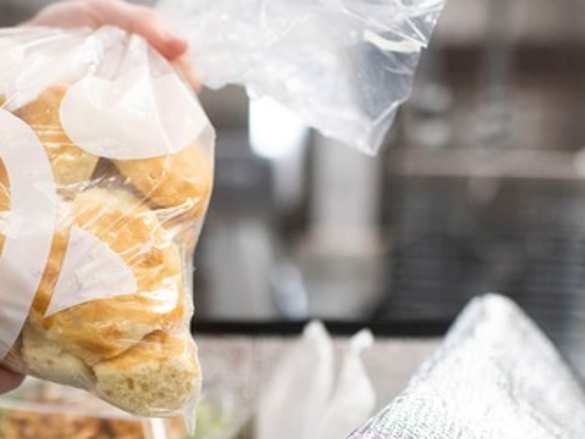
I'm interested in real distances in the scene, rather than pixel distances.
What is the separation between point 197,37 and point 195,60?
17mm

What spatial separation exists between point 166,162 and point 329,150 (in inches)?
160

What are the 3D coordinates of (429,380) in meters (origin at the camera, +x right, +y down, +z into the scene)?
(0.08, 0.10, 0.66)

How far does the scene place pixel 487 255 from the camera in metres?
1.96

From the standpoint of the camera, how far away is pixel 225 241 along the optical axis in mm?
3715

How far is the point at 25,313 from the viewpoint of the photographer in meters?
0.54

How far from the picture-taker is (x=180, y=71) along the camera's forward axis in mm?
757

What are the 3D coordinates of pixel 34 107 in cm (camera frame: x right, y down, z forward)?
(-15, -6, 61)

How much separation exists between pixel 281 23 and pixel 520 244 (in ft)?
4.02

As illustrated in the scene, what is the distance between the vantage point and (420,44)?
770 millimetres

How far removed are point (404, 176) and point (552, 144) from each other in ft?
7.83

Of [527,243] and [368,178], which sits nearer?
[527,243]

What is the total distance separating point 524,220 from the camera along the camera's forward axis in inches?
88.6

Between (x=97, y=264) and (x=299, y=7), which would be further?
(x=299, y=7)

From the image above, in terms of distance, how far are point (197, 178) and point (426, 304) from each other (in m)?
1.47

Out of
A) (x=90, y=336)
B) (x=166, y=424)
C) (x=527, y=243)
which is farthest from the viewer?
(x=527, y=243)

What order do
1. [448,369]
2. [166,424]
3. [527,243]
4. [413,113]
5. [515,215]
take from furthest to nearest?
1. [413,113]
2. [515,215]
3. [527,243]
4. [166,424]
5. [448,369]

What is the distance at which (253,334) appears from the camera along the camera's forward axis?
3.19 feet

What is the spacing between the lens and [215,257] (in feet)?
12.1

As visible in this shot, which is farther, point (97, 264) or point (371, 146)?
point (371, 146)

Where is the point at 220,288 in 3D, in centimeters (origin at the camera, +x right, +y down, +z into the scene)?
(-25, 24, 368)

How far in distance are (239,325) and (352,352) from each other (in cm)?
15

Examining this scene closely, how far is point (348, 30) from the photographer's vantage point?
777 millimetres
